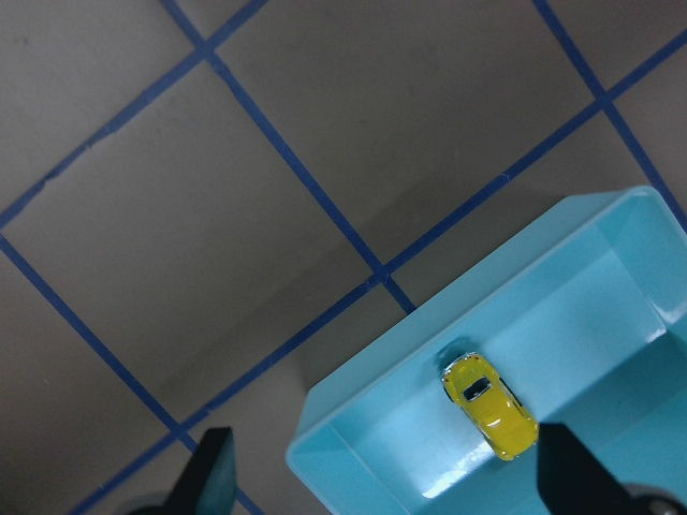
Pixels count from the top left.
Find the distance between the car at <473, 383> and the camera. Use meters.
Close to 0.426 meters.

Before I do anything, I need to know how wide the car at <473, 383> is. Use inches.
Roughly 1.7 inches.

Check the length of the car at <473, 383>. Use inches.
My estimate is 4.1 inches.

